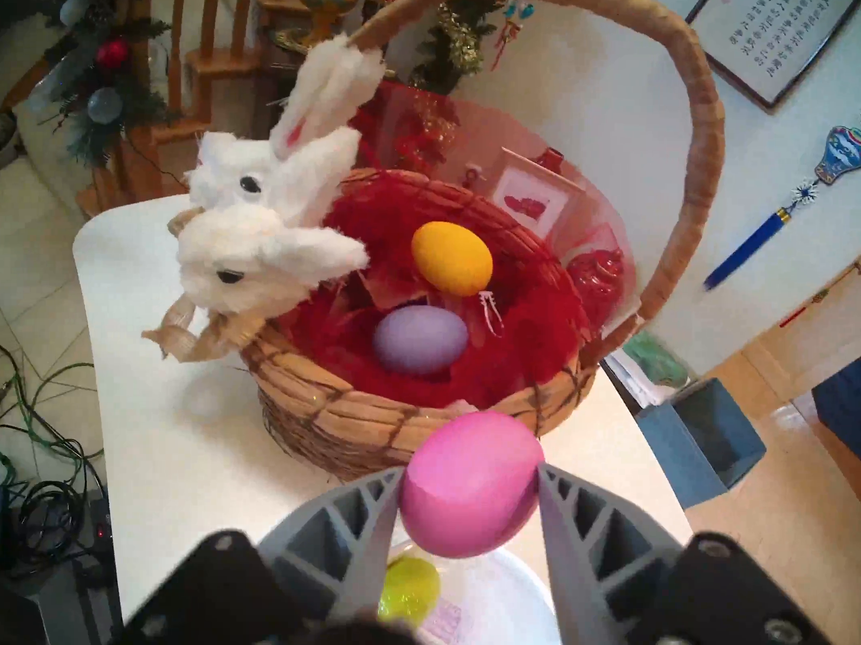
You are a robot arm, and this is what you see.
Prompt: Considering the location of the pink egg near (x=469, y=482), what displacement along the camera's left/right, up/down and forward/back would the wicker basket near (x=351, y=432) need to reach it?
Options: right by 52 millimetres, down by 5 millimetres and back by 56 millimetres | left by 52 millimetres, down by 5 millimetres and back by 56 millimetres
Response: right by 52 millimetres, down by 5 millimetres and back by 56 millimetres

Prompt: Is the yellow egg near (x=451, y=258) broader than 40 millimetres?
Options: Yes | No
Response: Yes

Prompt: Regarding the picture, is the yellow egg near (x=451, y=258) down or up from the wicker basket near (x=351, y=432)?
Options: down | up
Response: up

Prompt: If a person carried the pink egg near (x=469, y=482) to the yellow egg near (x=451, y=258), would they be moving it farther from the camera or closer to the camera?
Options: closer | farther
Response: farther

